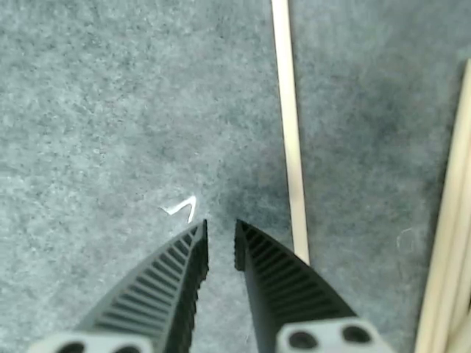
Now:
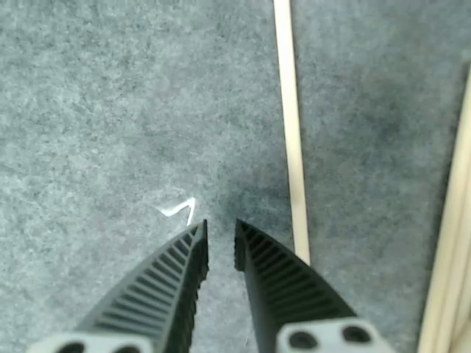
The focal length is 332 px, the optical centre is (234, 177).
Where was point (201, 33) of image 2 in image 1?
[200, 34]
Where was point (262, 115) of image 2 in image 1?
[261, 114]
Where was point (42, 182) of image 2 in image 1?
[44, 182]
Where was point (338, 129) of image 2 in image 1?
[336, 129]
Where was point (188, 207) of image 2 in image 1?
[189, 206]
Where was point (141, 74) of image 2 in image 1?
[142, 75]
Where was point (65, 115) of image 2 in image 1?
[66, 115]
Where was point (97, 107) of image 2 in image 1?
[98, 108]
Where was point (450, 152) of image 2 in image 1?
[447, 150]
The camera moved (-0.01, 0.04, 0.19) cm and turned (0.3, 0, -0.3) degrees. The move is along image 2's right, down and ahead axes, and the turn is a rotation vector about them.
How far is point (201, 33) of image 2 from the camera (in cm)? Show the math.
In image 1: (200, 34)
Lens distortion: small
With the camera's turn undone = (200, 34) rotated by (-0.3, 0, 0.3) degrees = (201, 36)
Parallax in y = 36 − 33 = 3 px, too small to triangulate
Depth by eye ≈ 12.5 cm
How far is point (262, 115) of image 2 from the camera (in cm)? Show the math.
In image 1: (261, 114)
Lens distortion: small
With the camera's turn undone = (261, 114) rotated by (-0.3, 0, 0.3) degrees = (261, 116)
Parallax in x = 261 − 262 = -1 px, too small to triangulate
Depth by eye ≈ 13.0 cm
